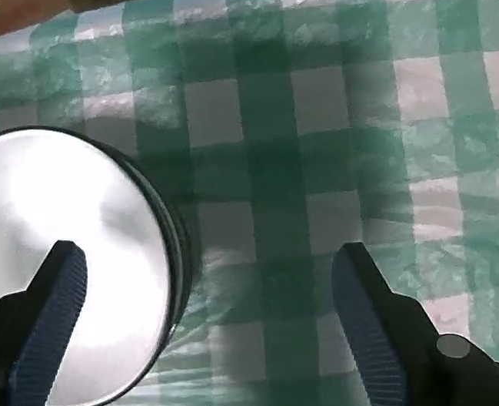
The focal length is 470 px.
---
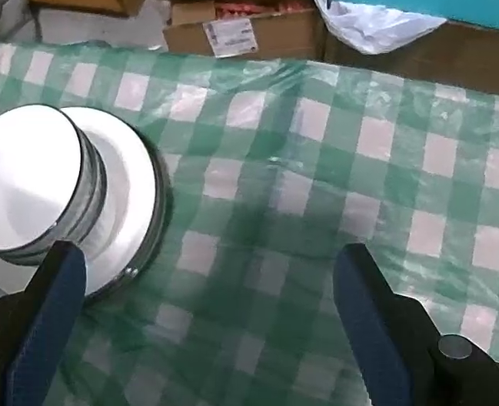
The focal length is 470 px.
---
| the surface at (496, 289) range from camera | 34.8 cm. |
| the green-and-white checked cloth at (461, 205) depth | 36.9 cm. |
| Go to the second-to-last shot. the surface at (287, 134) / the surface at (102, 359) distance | 15.0 cm. |
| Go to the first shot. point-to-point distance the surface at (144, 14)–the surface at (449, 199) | 19.8 cm. |
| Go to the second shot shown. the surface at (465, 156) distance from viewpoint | 37.8 cm. |
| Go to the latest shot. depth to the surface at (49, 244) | 28.3 cm. |
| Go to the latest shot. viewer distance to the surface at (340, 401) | 32.3 cm. |
